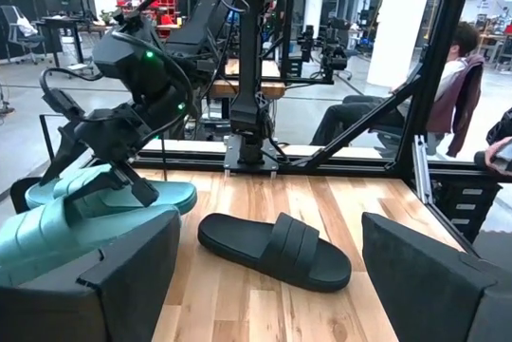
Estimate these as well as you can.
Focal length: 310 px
(1) If the gripper were to line up with the teal slide near (x=176, y=191), would it shift left or right?
[A] left [B] right
Solution: A
(2) Please find the distance between the wide strap near (x=46, y=237) and the gripper's fingertips.
[A] 0.18 meters [B] 0.34 meters [C] 1.30 meters [D] 0.67 meters
Solution: B
(3) Advance the TCP 0.8 meters along its approach direction: would it remain short of the teal slide near (x=176, y=191)?
[A] No [B] Yes
Solution: A
